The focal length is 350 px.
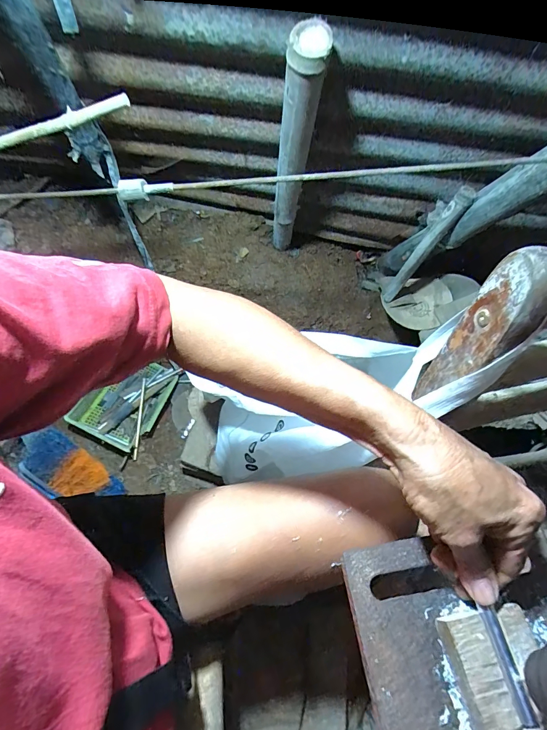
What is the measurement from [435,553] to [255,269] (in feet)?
2.376

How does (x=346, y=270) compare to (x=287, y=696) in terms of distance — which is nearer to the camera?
(x=287, y=696)

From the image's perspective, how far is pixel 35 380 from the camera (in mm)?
191

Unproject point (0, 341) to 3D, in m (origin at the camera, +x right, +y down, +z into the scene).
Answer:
(-0.132, -0.011, 0.169)

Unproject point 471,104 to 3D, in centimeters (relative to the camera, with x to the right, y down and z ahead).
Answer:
(26.3, -34.7, 46.5)

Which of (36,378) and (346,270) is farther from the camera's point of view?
(346,270)

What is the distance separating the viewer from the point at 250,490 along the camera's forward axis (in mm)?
374

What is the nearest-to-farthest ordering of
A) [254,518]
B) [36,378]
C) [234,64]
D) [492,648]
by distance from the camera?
[36,378] < [492,648] < [254,518] < [234,64]

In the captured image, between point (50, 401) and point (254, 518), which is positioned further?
point (254, 518)

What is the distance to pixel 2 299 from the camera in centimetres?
16.8

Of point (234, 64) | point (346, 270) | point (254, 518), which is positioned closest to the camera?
point (254, 518)

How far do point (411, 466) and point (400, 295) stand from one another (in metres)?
0.661

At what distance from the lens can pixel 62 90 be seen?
406 mm

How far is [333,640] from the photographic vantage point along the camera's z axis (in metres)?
0.682

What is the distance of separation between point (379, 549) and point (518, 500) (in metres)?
0.103

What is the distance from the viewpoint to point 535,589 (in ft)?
0.811

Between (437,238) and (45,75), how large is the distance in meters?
0.612

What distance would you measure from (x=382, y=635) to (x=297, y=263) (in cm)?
75.7

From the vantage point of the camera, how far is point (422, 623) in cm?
23.7

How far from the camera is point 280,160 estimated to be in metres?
0.614

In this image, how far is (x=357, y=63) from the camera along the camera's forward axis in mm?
427

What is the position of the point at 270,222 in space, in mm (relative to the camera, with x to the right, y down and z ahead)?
(-6, -333, 817)

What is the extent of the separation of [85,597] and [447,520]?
224 mm
